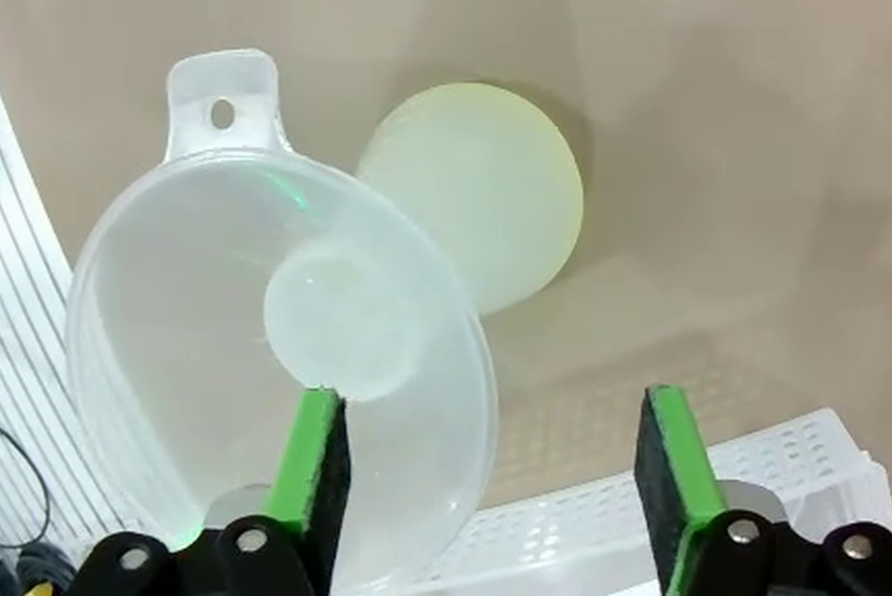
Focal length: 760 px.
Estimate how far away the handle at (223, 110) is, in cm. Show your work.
True size ≈ 1.9 cm
Edges: (219, 53), (227, 148)
Apparent size = √((227 − 219)² + (148 − 53)²) = 95 px
Distance = focal length × true size ÷ apparent size = 760 × 1.9 ÷ 95 = 15.2 cm
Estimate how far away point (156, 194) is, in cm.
15.0
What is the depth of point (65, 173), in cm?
40.8
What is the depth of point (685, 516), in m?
0.103
